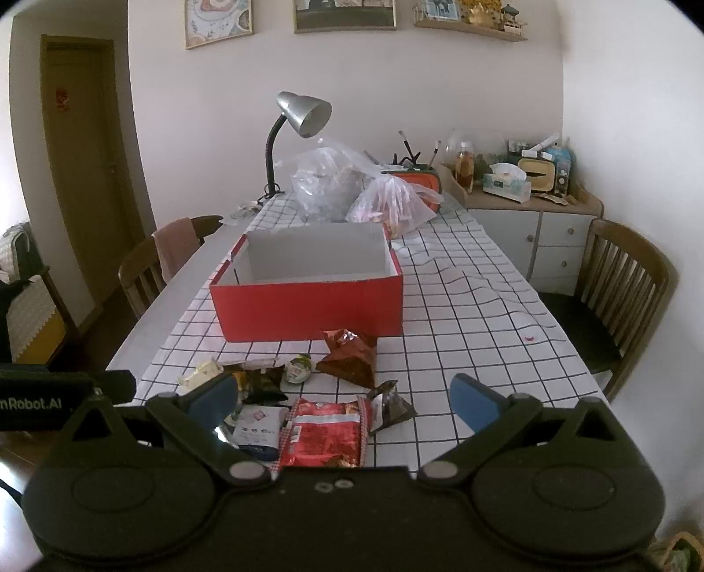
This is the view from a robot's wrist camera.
Ignore everything else; how wide is the red box at <284, 288>? Reply in plain English. About 271mm.
How far is the red box at <284, 288> from me, looking through this camera? Reply in plain English. Roughly 441mm.
Next, the distance between the red box at <284, 288> and the dark packet at <350, 360>. Reply in plain English. Approximately 132mm.
